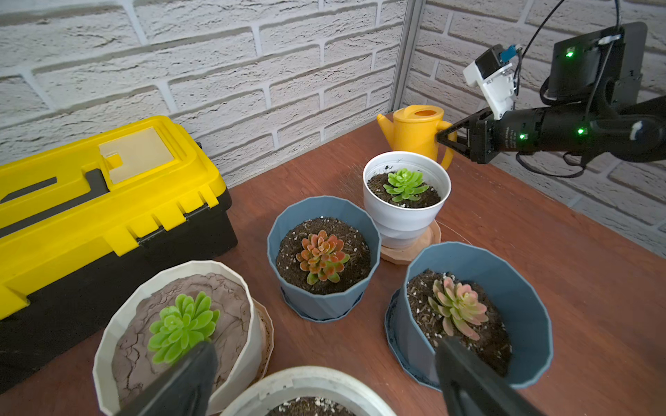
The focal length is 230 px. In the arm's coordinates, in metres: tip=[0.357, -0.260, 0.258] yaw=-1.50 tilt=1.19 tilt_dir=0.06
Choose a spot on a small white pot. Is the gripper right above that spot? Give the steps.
Small white pot: at (299, 382)
Going straight down, the gripper lands at: (324, 389)
Gap right in the image ≈ -0.020 m
Gap up in the image ≈ 0.004 m
Image right, in the arm's axes = (cos(yaw), sin(yaw)) = (cos(-1.50), sin(-1.50)) = (0.071, -0.997)
Image up, in the arm's axes = (-sin(yaw), cos(yaw)) = (0.997, 0.071)
Move = gap right × image right + gap up × image up = -0.020 × (0.071, -0.997) + 0.004 × (0.997, 0.071) = (0.003, 0.020) m
New position = tip + move = (0.357, -0.260) + (0.003, 0.020) = (0.360, -0.240) m
Distance to move = √(0.003² + 0.020²) = 0.02022 m
Lined up (within 0.02 m)? 0.02022 ≥ 0.02, so no
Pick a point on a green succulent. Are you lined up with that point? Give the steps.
Green succulent: at (184, 327)
Going straight down, the gripper lands at: (324, 389)
Gap right in the image ≈ -0.138 m
Gap up in the image ≈ 0.049 m
Image right, in the arm's axes = (cos(yaw), sin(yaw)) = (cos(-1.50), sin(-1.50)) = (0.071, -0.997)
Image up, in the arm's axes = (-sin(yaw), cos(yaw)) = (0.997, 0.071)
Move = gap right × image right + gap up × image up = -0.138 × (0.071, -0.997) + 0.049 × (0.997, 0.071) = (0.039, 0.141) m
New position = tip + move = (0.357, -0.260) + (0.039, 0.141) = (0.396, -0.119) m
Distance to move = √(0.039² + 0.141²) = 0.146 m
Lined up (within 0.02 m)? 0.146 ≥ 0.02, so no
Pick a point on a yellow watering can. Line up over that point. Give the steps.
Yellow watering can: at (417, 123)
Going straight down, the gripper lands at: (324, 389)
Gap right in the image ≈ 0.160 m
Gap up in the image ≈ 0.360 m
Image right, in the arm's axes = (cos(yaw), sin(yaw)) = (cos(-1.50), sin(-1.50)) = (0.071, -0.997)
Image up, in the arm's axes = (-sin(yaw), cos(yaw)) = (0.997, 0.071)
Move = gap right × image right + gap up × image up = 0.160 × (0.071, -0.997) + 0.360 × (0.997, 0.071) = (0.370, -0.134) m
New position = tip + move = (0.357, -0.260) + (0.370, -0.134) = (0.727, -0.394) m
Distance to move = √(0.370² + (-0.134)²) = 0.394 m
Lined up already (within 0.02 m)? 0.394 ≥ 0.02, so no
